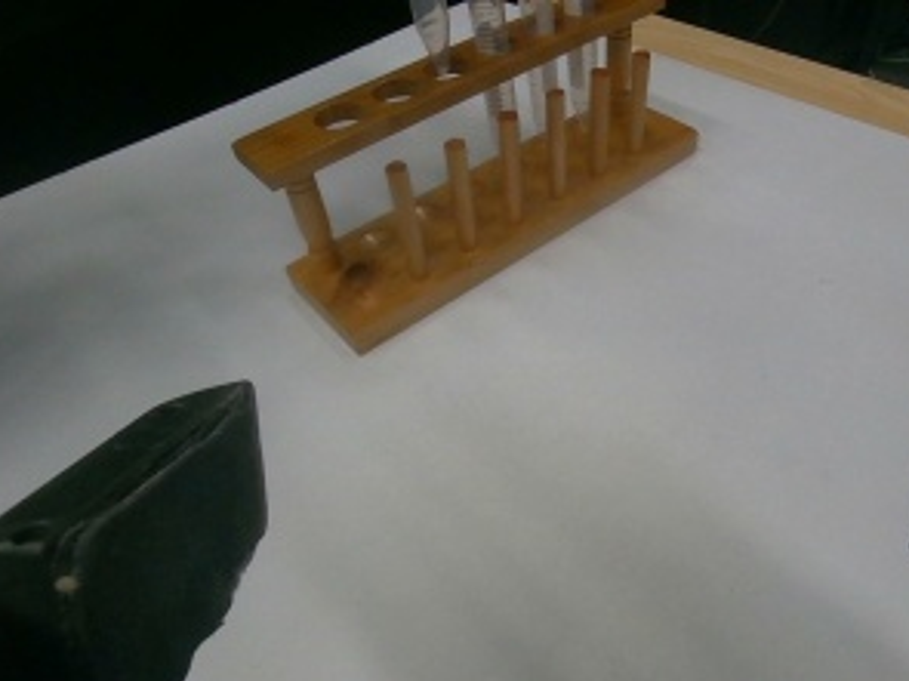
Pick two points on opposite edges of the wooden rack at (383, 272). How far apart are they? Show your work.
Actual size ≈ 19.4 cm
Edges: (306, 243), (646, 90)
Size in pixels = √((646 − 306)² + (243 − 90)²) = 373 px
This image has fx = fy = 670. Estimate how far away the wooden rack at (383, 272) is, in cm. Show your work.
Distance from the camera = focal length × actual size / size in pixels = 670 × 19.4 / 373 = 34.8 cm
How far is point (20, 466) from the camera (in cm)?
28.1
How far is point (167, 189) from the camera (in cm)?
42.2
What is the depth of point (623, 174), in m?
0.369
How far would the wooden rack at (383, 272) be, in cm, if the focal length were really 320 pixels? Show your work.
Distance from the camera = focal length × actual size / size in pixels = 320 × 19.4 / 373 = 16.6 cm
